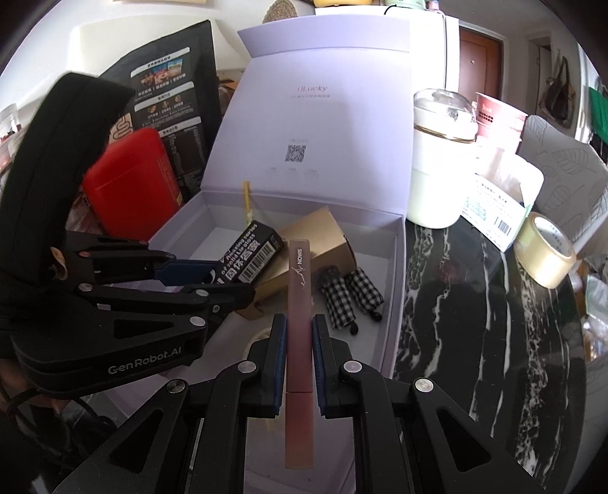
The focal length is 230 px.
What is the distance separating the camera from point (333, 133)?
20.3 centimetres

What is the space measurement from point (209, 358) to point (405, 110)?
0.959ft

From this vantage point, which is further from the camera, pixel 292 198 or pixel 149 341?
pixel 292 198

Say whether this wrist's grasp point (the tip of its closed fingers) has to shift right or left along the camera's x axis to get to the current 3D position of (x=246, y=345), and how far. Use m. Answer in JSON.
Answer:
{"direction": "left", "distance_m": 0.044}

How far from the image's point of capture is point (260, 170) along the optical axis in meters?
0.224

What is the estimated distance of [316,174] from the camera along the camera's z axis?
0.679 feet

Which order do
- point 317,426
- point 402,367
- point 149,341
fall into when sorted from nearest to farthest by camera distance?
point 149,341, point 317,426, point 402,367

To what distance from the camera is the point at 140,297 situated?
0.084 metres

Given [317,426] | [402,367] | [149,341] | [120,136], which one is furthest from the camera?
[120,136]

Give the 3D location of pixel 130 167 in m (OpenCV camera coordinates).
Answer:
(-0.152, -0.083, 0.157)

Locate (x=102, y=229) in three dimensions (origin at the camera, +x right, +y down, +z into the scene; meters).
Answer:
(-0.208, -0.032, 0.182)

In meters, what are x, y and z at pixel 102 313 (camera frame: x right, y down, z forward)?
(-0.074, 0.020, 0.063)

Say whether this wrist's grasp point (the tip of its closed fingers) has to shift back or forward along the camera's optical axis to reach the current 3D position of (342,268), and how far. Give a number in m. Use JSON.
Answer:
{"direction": "forward", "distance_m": 0.040}

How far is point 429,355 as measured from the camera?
0.156 metres

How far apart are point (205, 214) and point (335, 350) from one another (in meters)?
0.231

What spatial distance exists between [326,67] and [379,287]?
0.258 meters

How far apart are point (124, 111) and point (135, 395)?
0.327m

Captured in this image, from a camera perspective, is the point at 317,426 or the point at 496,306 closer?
the point at 317,426

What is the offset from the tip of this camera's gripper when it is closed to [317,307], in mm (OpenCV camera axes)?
(14, 4, 64)

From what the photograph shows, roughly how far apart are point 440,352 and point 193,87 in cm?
37.2

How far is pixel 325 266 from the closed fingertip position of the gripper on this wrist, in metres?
0.049

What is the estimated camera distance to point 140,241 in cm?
14.2

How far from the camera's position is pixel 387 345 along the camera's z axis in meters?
0.129

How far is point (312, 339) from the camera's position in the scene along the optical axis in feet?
0.346

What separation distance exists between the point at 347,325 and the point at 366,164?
0.461 feet

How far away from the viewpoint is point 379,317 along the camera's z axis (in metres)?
0.171

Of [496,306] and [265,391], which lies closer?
[265,391]
